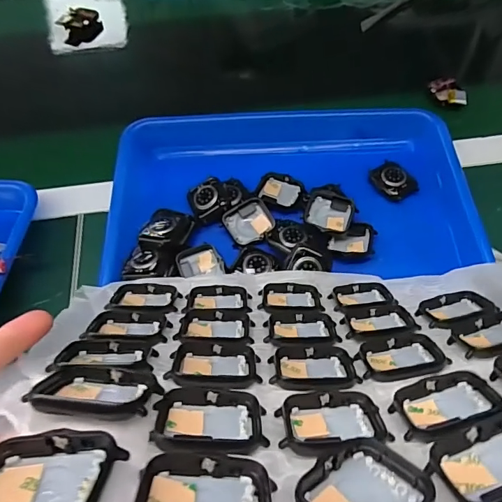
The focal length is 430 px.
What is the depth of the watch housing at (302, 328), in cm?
28.4
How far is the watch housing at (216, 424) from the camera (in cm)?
18.3
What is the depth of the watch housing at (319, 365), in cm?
24.0
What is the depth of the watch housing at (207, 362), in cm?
23.1
